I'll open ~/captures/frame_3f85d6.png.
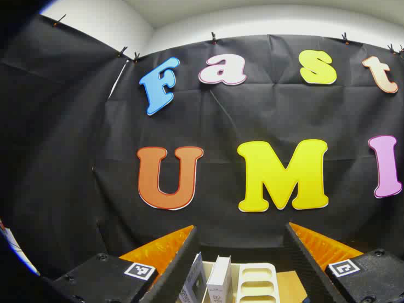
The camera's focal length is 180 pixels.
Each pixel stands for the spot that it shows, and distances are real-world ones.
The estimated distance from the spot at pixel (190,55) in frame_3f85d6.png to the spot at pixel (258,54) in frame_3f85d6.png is 0.354m.
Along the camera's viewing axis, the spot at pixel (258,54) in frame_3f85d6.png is 0.684m out.
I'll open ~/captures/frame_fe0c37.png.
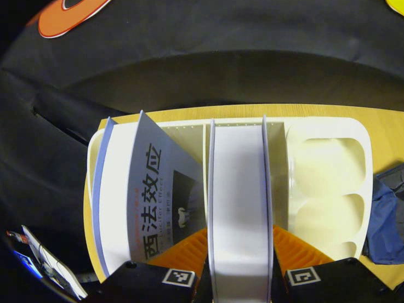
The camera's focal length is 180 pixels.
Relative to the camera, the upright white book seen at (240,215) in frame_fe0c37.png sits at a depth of 0.099m.
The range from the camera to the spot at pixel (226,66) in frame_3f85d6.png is 0.710m.
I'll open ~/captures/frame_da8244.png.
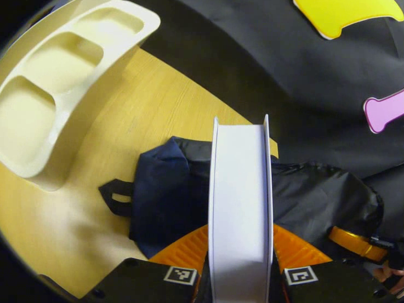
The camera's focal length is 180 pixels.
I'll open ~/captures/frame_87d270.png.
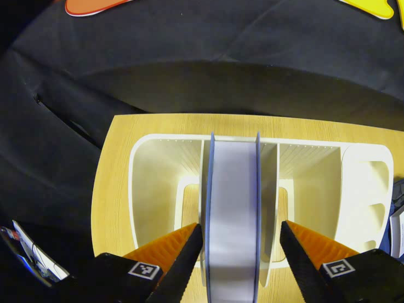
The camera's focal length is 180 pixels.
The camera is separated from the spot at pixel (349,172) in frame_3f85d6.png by 0.456m.
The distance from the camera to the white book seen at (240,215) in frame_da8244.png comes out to 0.098m.
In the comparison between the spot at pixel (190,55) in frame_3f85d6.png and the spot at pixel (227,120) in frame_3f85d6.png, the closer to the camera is the spot at pixel (227,120) in frame_3f85d6.png.
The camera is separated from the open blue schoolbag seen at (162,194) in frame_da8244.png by 0.249m.
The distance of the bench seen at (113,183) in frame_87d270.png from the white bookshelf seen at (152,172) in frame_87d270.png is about 0.211m.
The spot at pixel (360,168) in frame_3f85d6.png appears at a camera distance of 0.432m.
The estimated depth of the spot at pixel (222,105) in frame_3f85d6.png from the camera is 0.679m.
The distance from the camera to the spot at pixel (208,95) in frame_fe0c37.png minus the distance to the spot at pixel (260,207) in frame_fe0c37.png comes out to 0.281m.
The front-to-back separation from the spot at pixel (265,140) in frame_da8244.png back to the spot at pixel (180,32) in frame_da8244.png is 0.187m.
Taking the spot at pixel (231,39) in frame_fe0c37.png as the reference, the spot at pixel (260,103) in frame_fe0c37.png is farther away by 0.161m.
